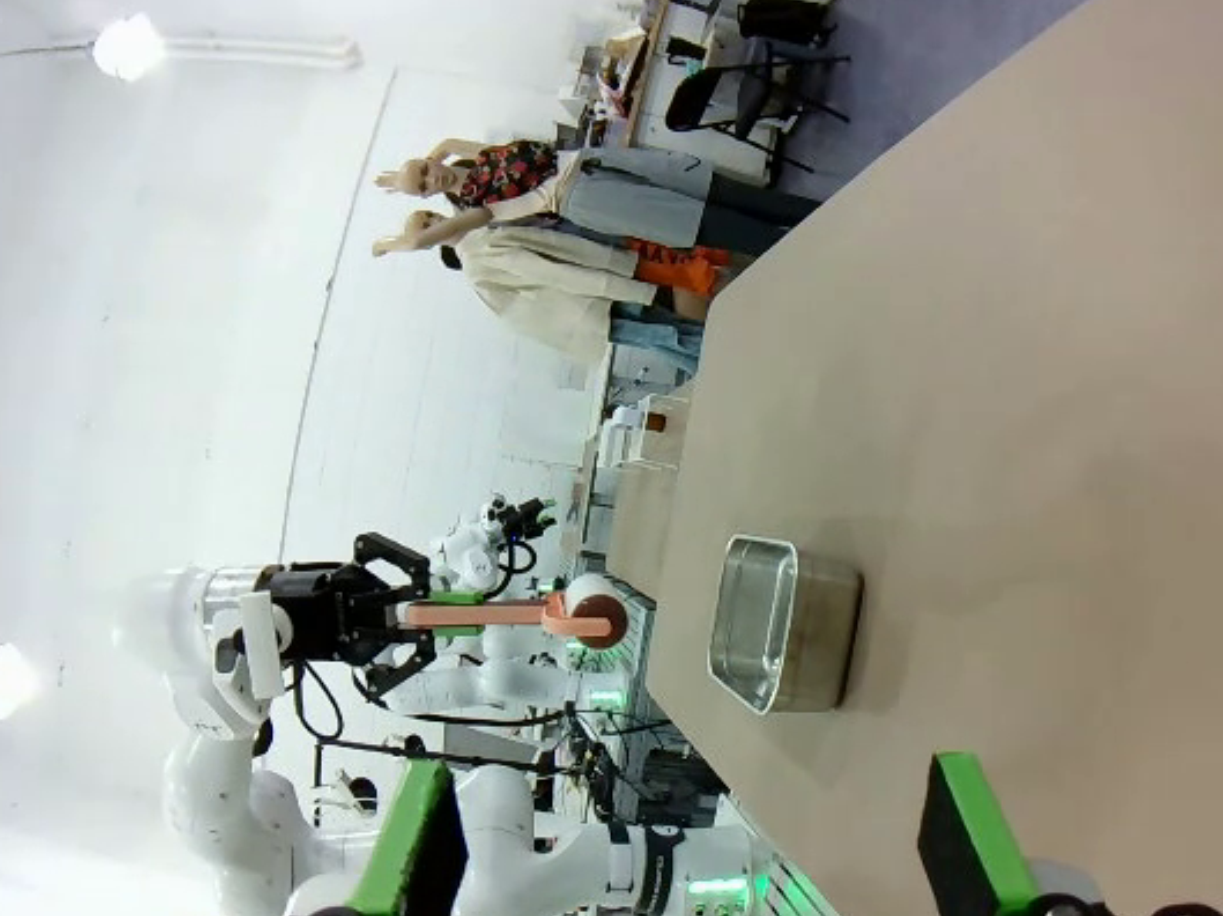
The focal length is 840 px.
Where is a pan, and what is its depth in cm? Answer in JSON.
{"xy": [789, 625], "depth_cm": 56.0}
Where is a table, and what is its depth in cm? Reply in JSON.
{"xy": [1076, 331], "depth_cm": 39.2}
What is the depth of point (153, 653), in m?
0.612
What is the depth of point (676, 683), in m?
1.054
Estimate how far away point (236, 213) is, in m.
3.860
